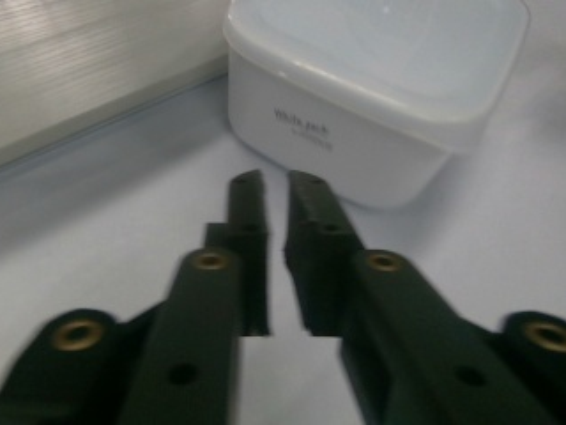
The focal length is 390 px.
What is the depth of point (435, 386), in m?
0.050
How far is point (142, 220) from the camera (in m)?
0.172
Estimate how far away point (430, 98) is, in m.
0.136
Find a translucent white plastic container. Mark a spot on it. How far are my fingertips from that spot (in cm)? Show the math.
Where the fingertips would meet: pixel (283, 219), depth ~ 11.2 cm
Translucent white plastic container: pixel (367, 78), depth ~ 14.0 cm
Ahead = object depth - fingertip depth = 14.0 - 11.2 = 2.8 cm
Right of the fingertips ~ 3.3 cm
Down from the fingertips ~ -5.1 cm
Distance = sqrt(ahead**2 + right**2 + down**2) = sqrt(2.8**2 + 3.3**2 + (-5.1)**2) = 6.7 cm
